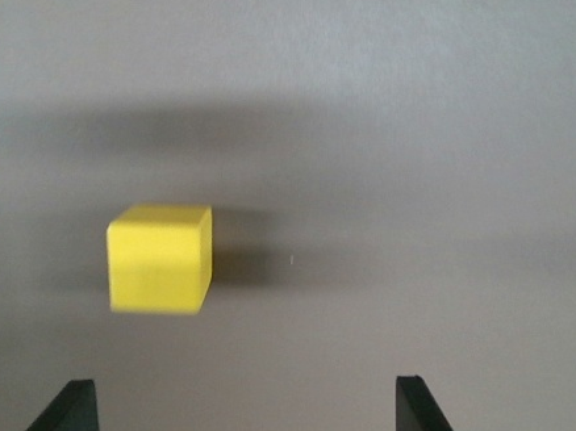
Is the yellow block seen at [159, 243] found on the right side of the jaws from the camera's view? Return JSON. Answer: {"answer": false}
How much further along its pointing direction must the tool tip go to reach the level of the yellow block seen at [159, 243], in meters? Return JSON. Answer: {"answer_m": 0.121}
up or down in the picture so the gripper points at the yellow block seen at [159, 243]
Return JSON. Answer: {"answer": "up"}
